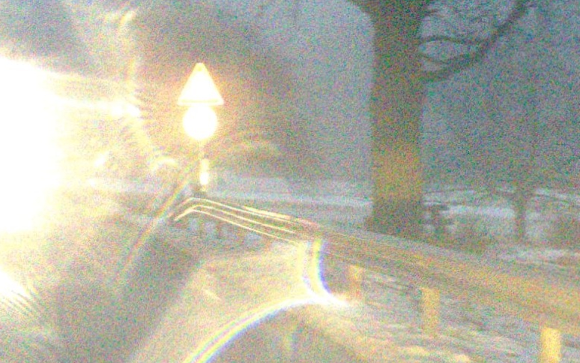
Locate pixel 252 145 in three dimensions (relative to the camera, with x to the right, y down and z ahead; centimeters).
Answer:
(-67, -63, 4578)

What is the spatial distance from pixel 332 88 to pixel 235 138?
1.93m

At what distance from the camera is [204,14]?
45755mm

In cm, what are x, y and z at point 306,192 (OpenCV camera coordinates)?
(30, 20, 4574)

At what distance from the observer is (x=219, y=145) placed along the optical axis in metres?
45.9

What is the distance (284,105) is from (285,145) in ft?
2.47

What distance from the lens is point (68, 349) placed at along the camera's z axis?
17857mm

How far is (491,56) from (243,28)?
60.0 feet

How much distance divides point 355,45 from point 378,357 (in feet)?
94.1

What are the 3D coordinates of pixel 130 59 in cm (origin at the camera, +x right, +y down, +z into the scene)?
(-286, -215, 4574)

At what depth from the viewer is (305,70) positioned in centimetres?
4579

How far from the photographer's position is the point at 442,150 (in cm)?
2925

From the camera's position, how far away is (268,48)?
45813mm

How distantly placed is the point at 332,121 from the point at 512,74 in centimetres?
1807

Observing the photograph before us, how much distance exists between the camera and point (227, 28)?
45755mm

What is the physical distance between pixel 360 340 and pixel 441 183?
36.1 feet

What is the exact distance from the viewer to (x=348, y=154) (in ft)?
150

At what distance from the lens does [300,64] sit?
45.8 m
